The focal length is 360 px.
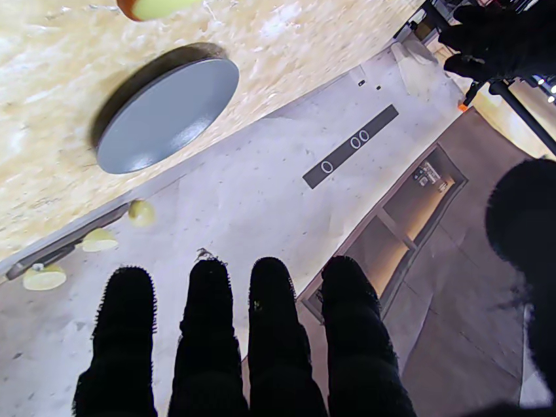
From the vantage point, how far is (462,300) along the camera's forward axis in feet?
2.602

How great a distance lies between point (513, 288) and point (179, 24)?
98.1 centimetres

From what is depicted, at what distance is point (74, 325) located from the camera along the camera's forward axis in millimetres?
489

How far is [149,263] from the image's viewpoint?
574mm

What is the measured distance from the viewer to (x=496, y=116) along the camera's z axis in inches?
45.19

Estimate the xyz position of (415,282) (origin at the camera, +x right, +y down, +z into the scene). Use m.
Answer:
(0.296, 0.159, 0.754)

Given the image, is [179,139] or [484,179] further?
[484,179]

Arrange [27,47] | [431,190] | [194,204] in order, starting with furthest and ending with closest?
1. [431,190]
2. [194,204]
3. [27,47]

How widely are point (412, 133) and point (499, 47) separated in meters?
0.781

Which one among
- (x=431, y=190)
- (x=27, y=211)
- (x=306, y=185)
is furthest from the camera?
(x=431, y=190)

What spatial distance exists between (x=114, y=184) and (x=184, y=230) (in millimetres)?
154

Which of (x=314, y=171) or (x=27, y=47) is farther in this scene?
(x=314, y=171)

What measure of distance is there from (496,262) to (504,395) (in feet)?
1.064

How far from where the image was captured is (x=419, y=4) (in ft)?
2.567

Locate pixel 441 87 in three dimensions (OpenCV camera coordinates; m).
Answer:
(0.481, -0.356, 1.013)

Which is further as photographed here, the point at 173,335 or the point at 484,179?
the point at 484,179

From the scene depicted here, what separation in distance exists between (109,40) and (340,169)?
62.2 cm

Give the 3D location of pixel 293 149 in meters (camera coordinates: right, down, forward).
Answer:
(0.036, -0.131, 0.792)

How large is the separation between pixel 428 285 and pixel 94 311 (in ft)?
2.090

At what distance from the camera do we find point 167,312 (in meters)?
0.552

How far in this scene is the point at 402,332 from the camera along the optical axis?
684 mm

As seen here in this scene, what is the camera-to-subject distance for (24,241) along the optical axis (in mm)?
457

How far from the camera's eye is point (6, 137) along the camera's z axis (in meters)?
0.278
